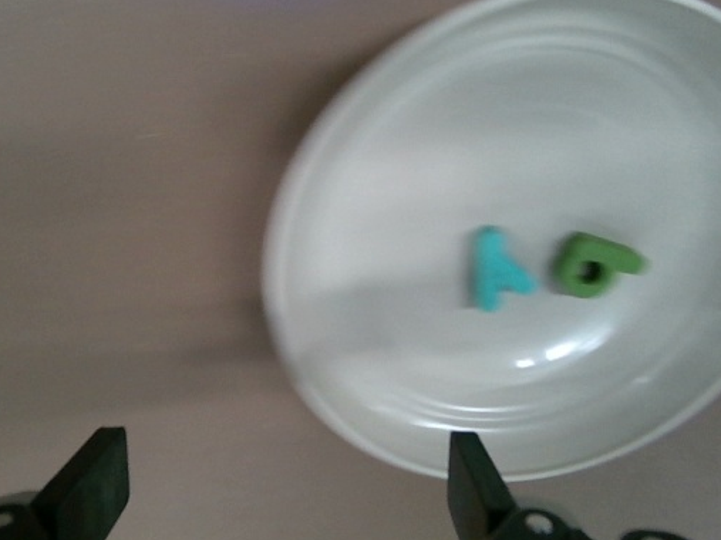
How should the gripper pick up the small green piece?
Close the fingers gently on opposite sides of it and lift it straight up.
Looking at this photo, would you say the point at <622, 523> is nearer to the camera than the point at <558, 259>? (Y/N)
N
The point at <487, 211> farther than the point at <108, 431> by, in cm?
About 7.1 centimetres
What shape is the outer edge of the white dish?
Its outer edge is round, though part of it is out of view.
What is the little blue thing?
It looks like a small toy letter, probably a capital A.
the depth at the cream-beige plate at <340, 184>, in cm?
About 20.0 centimetres
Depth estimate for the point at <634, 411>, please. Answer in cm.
About 25.2 centimetres
